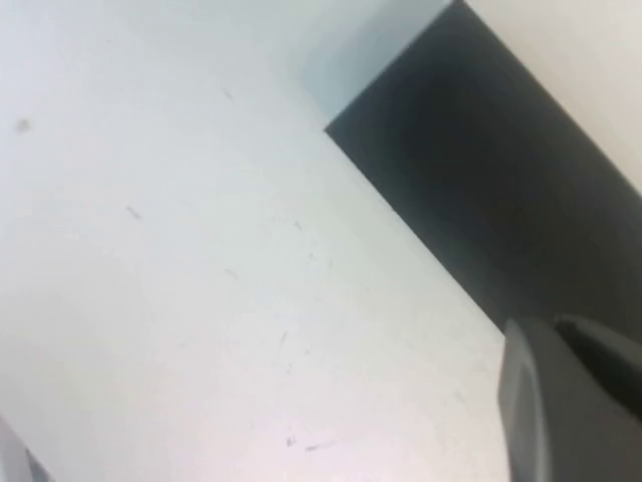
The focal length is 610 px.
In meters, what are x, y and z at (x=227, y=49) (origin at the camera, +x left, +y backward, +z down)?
(0.046, -0.306, -0.102)

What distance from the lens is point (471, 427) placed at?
27.9 cm

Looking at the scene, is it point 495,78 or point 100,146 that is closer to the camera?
point 495,78

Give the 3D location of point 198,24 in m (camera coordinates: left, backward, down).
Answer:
(0.061, -0.310, -0.116)

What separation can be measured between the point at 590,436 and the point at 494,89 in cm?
18.3

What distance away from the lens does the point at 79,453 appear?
346 mm

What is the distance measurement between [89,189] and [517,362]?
281 millimetres

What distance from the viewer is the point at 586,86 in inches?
10.04

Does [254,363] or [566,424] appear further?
[254,363]

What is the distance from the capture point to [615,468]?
0.064 metres

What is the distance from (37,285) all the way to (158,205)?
9.2cm

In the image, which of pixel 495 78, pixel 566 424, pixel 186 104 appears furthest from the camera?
pixel 186 104

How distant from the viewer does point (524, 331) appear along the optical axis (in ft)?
0.355

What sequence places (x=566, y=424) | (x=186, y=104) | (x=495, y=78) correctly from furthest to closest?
(x=186, y=104), (x=495, y=78), (x=566, y=424)

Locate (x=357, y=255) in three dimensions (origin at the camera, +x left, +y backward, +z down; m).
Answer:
(-0.018, -0.286, 0.001)

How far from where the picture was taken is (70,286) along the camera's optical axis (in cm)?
34.1

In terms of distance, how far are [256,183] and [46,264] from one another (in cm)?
13.6

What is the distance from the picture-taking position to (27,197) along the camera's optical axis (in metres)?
0.346

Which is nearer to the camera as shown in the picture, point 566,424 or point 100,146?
point 566,424

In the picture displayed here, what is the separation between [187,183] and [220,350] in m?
0.088

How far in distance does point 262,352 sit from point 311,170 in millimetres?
95

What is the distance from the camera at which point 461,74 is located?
0.233 m

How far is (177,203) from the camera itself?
315 mm
